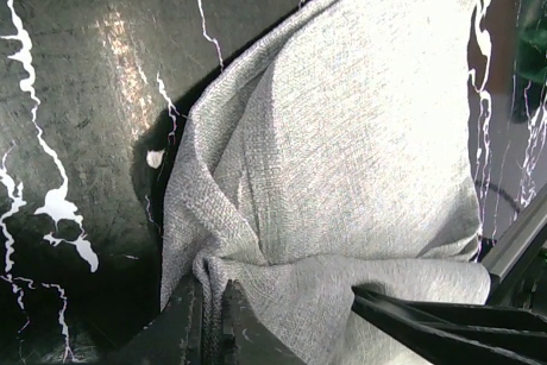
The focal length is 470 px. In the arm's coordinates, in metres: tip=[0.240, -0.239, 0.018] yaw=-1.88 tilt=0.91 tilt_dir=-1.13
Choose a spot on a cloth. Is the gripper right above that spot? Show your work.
Cloth: pixel (320, 183)
Spot straight below the gripper: (217, 290)
Gap right in the picture ≈ 0.063 m
Gap up in the picture ≈ 0.025 m
Picture right, in the arm's axes = (cos(yaw), sin(yaw)) = (cos(-1.88), sin(-1.88)) = (-0.304, -0.953)
Picture up, in the arm's axes = (-sin(yaw), cos(yaw)) = (0.953, -0.304)
Move = gap right * picture right + gap up * picture up = 0.063 * (-0.304, -0.953) + 0.025 * (0.953, -0.304) = (0.005, -0.068) m
New position = tip + move = (0.240, -0.239) + (0.005, -0.068) = (0.245, -0.307) m
Length of the move = sqrt(0.005^2 + (-0.068)^2) = 0.068 m
Lined up (within 0.02 m)? 0.068 >= 0.02, so no
